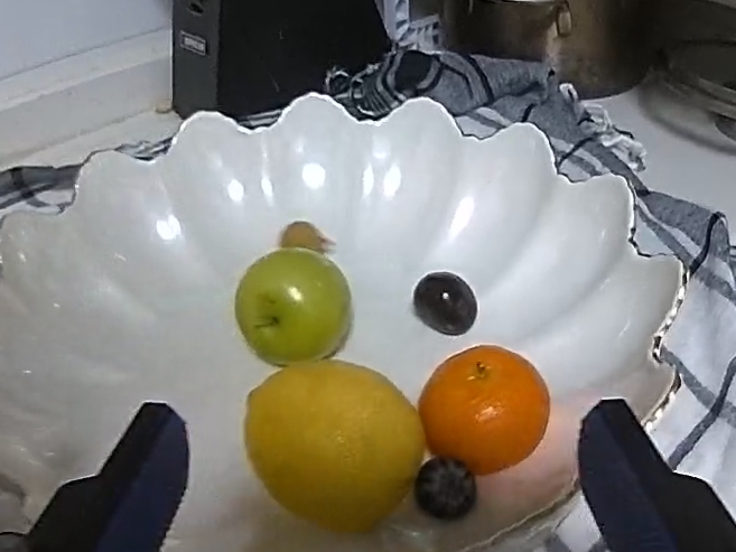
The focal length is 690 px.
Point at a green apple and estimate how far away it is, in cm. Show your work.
Pixel: (294, 308)
Edge pixels: (234, 306), (350, 306)
Size in the image = 350 - 234 = 116 px
Physical size ≈ 4.8 cm
Distance = focal length * physical size / size in the image = 690 * 4.8 / 116 = 28.6 cm
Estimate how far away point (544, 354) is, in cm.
28.4
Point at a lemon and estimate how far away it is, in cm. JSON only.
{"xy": [337, 445], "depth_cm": 20.1}
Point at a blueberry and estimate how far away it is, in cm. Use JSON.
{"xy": [443, 485], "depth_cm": 21.8}
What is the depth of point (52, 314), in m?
0.284
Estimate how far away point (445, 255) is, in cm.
34.8
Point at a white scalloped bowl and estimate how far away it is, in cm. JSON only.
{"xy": [106, 314], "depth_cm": 30.8}
